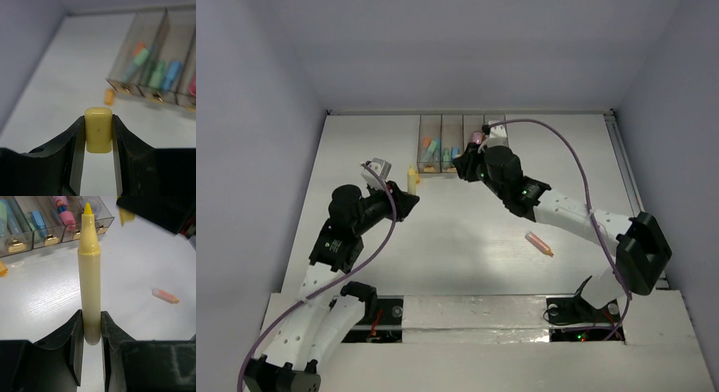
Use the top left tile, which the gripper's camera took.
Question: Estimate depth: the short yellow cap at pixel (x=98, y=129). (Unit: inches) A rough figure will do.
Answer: That's 5 in.

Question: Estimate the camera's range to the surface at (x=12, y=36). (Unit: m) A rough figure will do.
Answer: Approximately 0.58 m.

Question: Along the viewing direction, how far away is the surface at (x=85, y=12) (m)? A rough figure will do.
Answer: About 0.68 m from the camera.

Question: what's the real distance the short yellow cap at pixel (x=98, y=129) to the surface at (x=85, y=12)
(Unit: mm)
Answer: Straight line: 672 mm.

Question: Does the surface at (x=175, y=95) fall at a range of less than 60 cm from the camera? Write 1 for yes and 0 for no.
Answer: 1

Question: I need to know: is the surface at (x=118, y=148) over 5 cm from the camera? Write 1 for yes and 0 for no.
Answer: 1

